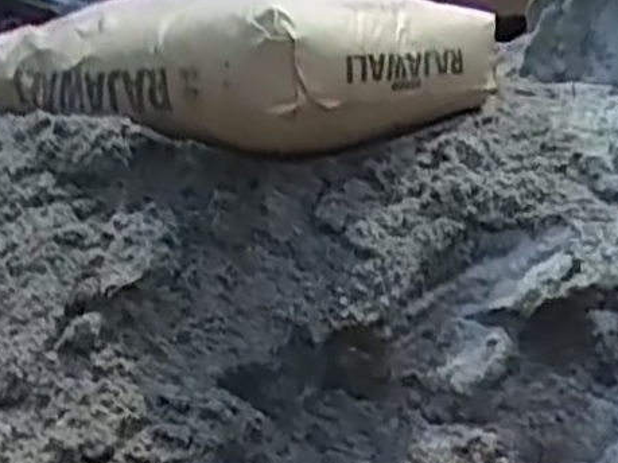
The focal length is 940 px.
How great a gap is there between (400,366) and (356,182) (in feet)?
0.690

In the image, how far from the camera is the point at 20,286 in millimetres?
966

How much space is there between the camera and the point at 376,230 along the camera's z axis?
3.282 ft

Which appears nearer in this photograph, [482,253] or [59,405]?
[59,405]

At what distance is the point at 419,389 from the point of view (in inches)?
38.17

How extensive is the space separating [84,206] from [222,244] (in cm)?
15.6

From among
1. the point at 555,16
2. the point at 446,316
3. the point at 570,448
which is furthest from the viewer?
the point at 555,16

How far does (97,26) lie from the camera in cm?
122.8

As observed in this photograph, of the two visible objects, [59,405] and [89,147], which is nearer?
[59,405]

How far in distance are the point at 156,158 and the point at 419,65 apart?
312 millimetres

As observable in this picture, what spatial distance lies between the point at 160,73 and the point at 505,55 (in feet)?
2.657

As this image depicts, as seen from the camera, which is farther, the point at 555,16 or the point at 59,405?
the point at 555,16

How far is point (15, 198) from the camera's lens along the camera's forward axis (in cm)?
105.1

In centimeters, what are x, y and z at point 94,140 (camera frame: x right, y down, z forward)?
(-23.6, -10.0, 104.8)

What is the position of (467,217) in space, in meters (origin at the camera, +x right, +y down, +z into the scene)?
(0.171, -0.015, 1.010)

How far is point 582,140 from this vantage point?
1.092 m

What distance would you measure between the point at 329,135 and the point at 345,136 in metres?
0.021

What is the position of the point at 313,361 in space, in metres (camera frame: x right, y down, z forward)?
(0.004, 0.134, 0.966)

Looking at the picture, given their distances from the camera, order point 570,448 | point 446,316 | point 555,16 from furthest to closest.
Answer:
point 555,16
point 446,316
point 570,448

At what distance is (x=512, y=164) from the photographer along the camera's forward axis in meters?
1.056

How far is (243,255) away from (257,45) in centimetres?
21.8

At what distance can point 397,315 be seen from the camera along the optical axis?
0.975 meters

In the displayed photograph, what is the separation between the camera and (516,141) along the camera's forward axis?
1.091m
